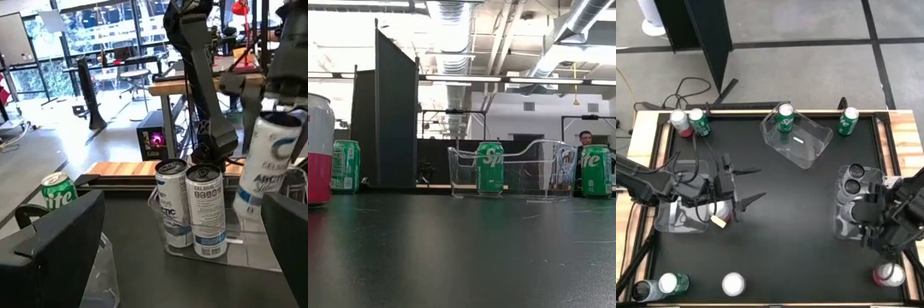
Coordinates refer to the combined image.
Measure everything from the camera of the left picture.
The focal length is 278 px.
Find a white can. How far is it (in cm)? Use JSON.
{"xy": [265, 162], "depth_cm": 36.2}
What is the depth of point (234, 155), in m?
0.614
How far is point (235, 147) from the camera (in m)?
0.586
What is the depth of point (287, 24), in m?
0.354
